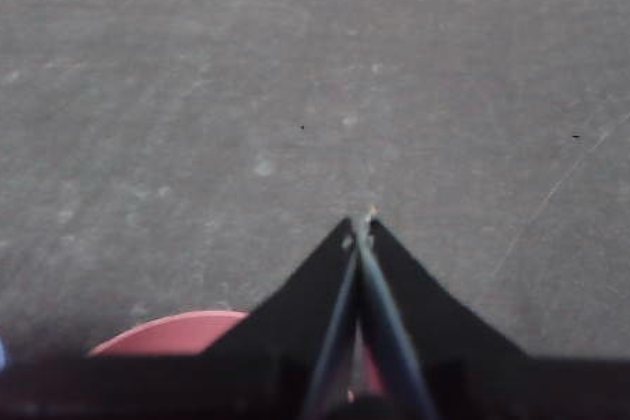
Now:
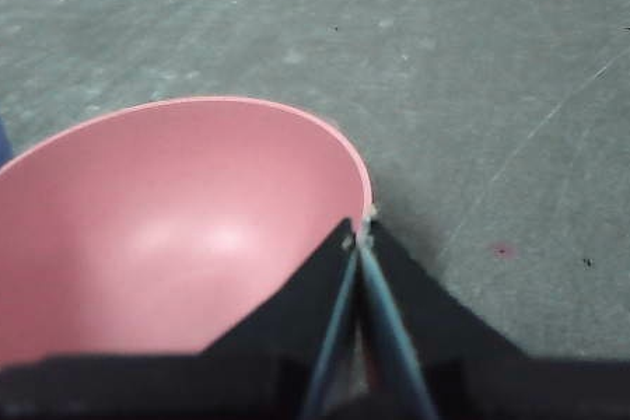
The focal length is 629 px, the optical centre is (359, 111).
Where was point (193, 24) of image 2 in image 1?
[158, 116]
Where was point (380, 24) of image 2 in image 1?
[344, 122]
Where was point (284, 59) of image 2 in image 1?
[255, 170]
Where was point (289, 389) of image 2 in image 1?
on the gripper
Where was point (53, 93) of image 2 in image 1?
[24, 215]
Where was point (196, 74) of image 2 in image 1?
[168, 191]
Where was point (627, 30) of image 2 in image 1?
[574, 139]
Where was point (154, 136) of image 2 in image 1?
hidden
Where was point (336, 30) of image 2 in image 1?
[303, 129]
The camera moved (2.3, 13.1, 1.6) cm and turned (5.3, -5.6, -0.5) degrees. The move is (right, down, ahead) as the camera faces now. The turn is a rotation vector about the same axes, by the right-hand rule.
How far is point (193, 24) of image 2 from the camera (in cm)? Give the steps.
In image 1: (158, 116)
Lens distortion: small
Without the rotation = (158, 116) rotated by (-5.3, 5.6, 0.5) degrees = (223, 172)
Shift in y = 172 − 24 = 148 px
Pixels from centre = 172 − 111 = 61 px
Depth = (focal length × move down − pixels from centre × move ahead) ÷ shift = (629 × 13.1 − 61 × 1.6) ÷ 148 = (8239.9 − 97.6) ÷ 148 = 8142.3 ÷ 148 = 55.0 cm
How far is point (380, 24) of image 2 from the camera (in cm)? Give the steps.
In image 1: (344, 122)
Lens distortion: small
Without the rotation = (344, 122) rotated by (-5.3, 5.6, 0.5) degrees = (405, 181)
Shift in y = 181 − 24 = 157 px
Pixels from centre = 181 − 111 = 70 px
Depth = (focal length × move down − pixels from centre × move ahead) ÷ shift = (629 × 13.1 − 70 × 1.6) ÷ 157 = (8239.9 − 112) ÷ 157 = 8127.9 ÷ 157 = 51.8 cm
